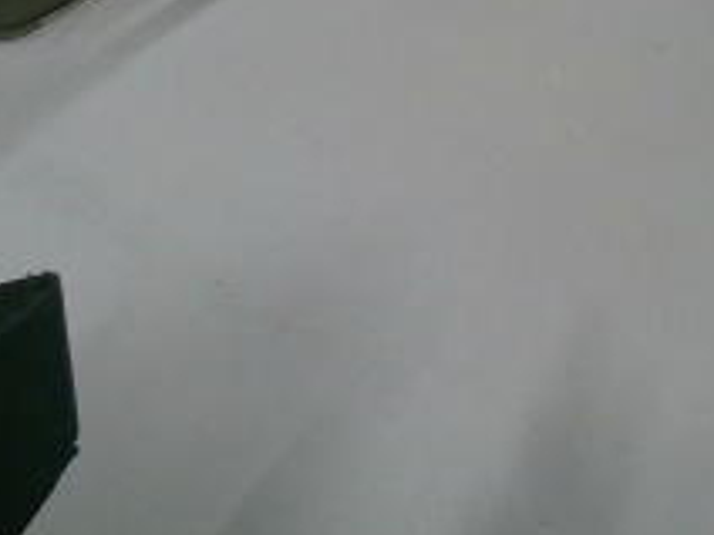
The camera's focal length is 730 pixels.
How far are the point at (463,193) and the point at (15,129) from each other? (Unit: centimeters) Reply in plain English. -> As the crow flies, the point at (463,193) to the point at (15,129) is 11.3 centimeters.
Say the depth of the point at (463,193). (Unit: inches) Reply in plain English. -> The camera is separated from the point at (463,193) by 7.2 inches.
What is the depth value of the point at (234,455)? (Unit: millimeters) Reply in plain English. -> The distance between the lens and the point at (234,455) is 137 millimeters.
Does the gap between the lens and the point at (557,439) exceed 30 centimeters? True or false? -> false
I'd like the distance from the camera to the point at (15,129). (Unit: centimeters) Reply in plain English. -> In camera coordinates, the point at (15,129) has a depth of 18.3 centimeters.
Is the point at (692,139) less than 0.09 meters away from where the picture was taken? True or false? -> false
